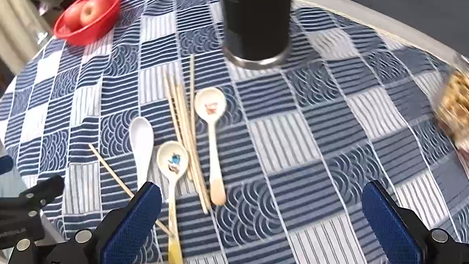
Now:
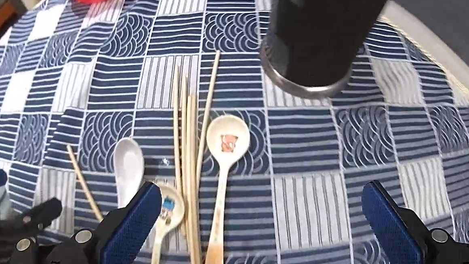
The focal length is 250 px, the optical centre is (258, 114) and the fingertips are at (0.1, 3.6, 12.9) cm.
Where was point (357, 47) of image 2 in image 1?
[287, 23]
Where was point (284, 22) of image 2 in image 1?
[231, 19]
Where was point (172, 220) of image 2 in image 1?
[180, 170]
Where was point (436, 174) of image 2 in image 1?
[382, 99]
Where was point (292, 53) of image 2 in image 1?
[243, 39]
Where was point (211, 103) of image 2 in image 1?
[194, 87]
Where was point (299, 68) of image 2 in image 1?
[250, 47]
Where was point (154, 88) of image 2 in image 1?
[150, 89]
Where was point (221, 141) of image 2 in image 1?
[206, 108]
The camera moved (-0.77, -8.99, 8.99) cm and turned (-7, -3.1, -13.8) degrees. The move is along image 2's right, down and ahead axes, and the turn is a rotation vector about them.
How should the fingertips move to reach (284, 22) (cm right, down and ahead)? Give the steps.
Match in image 1: (231, 19)
Lens distortion: too large to triangulate
Depth by eye ≈ 21.5 cm
Right of the camera ≈ 2.4 cm
Down from the camera ≈ -8.3 cm
From the fingertips = (right, down, depth) − fingertips = (2.4, -8.3, 21.5) − (0.1, 3.6, 12.9) = (2.3, -11.9, 8.6) cm
If I closed now, would that point be between the fingertips? no
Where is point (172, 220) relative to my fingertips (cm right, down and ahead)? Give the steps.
Match in image 1: (180, 170)
Lens distortion: too large to triangulate
Depth by eye ≈ 21.3 cm
Right of the camera ≈ -8.2 cm
Down from the camera ≈ 10.2 cm
From the fingertips = (right, down, depth) − fingertips = (-8.2, 10.2, 21.3) − (0.1, 3.6, 12.9) = (-8.3, 6.6, 8.4) cm
If I closed now, would that point be between the fingertips? no
